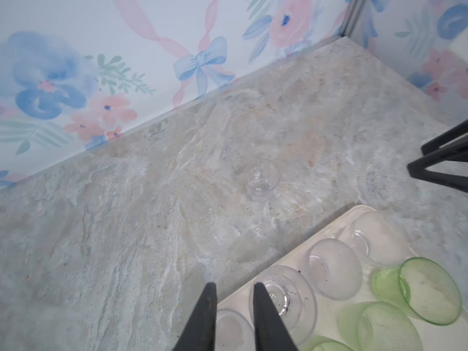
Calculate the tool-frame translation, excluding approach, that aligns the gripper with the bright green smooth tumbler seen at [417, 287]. The gripper should go 29 cm right and 20 cm down.
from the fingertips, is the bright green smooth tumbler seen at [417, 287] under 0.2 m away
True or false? False.
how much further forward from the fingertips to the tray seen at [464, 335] 10 cm in the pointing direction.
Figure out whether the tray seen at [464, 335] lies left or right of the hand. Right, as far as I can tell.
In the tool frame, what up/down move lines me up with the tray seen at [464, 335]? The gripper's vertical error to the tray seen at [464, 335], expressed in its own frame, is 24 cm down.
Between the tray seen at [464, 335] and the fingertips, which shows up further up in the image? The fingertips are further up in the image.
